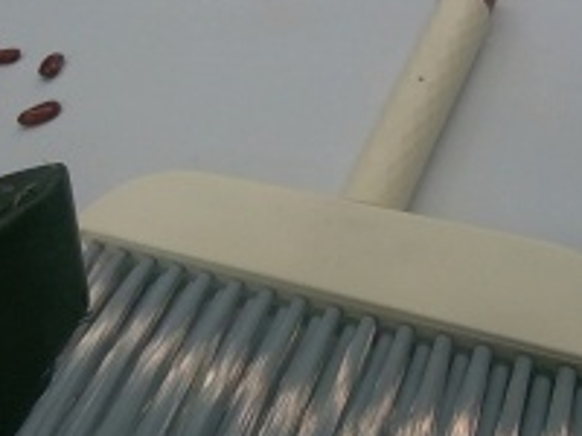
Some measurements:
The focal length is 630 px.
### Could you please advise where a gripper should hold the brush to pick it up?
By its handle

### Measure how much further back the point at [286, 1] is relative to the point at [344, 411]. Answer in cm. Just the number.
13.8

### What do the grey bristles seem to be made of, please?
Plastic or synthetic fibres

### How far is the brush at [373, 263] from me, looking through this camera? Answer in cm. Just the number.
16.8

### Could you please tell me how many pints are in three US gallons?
There are 24 US pints in three US gallons.

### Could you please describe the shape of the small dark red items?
They are small, elongated ovals.

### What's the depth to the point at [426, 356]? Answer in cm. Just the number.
15.8

